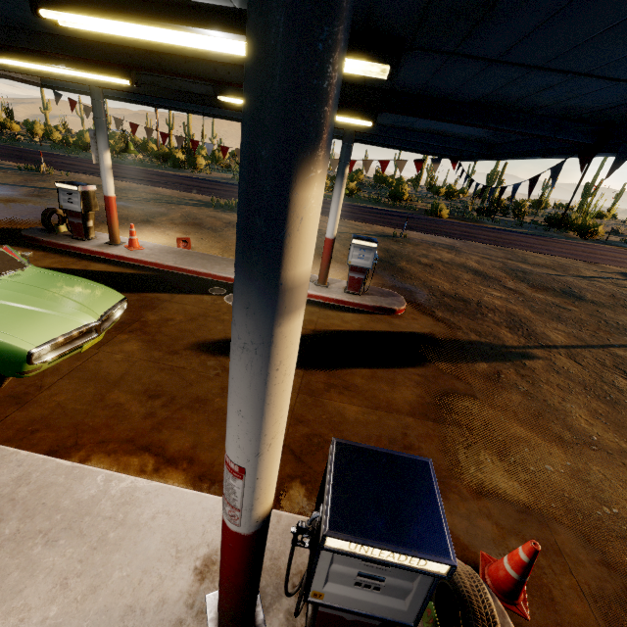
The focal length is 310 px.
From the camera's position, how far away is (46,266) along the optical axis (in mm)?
7699

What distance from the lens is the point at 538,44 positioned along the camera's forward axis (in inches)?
81.0

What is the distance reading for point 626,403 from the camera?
20.7 feet

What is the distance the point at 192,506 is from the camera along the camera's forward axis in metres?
3.08

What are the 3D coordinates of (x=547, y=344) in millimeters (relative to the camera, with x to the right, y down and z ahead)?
(6091, 804, 8172)

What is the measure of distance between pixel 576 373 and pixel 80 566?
9004mm

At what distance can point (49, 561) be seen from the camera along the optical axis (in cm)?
253

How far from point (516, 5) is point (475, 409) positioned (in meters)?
5.36

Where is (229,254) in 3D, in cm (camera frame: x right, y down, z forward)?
(-286, -203, 1072)

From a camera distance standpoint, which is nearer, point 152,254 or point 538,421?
point 538,421

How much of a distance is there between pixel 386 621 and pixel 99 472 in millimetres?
2976

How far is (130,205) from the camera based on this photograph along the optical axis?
47.2 feet

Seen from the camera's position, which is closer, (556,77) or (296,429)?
(556,77)

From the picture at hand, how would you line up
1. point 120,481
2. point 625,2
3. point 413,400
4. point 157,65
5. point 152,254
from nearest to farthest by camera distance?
point 625,2 < point 120,481 < point 157,65 < point 413,400 < point 152,254

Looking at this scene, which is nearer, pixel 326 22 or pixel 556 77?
pixel 326 22

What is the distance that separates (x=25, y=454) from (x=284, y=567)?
9.53ft

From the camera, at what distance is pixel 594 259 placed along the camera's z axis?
18.4m

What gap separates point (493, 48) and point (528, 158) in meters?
4.30

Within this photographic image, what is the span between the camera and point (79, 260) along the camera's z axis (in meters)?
8.38

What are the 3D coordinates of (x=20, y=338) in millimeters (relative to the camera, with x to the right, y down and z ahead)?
(-3599, 306, 3846)

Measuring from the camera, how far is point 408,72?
3113 millimetres

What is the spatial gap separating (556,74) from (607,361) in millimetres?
8080

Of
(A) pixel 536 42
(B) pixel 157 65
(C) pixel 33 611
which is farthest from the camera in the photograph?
(B) pixel 157 65
